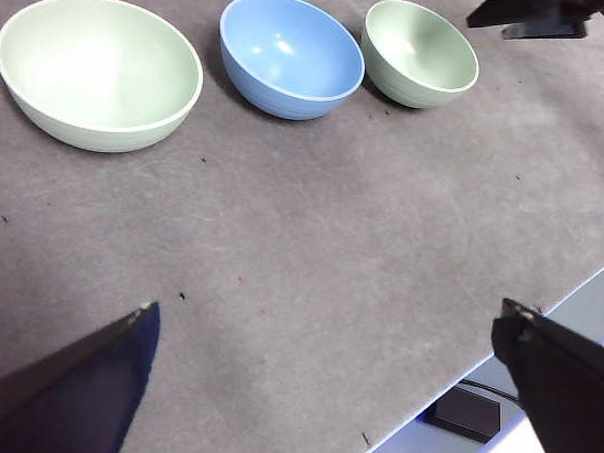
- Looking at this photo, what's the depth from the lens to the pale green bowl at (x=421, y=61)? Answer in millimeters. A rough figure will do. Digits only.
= 601
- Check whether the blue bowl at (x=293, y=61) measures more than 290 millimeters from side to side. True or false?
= False.
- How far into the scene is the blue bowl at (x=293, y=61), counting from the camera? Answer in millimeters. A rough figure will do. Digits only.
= 506
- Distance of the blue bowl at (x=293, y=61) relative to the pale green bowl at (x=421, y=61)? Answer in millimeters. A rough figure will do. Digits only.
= 177
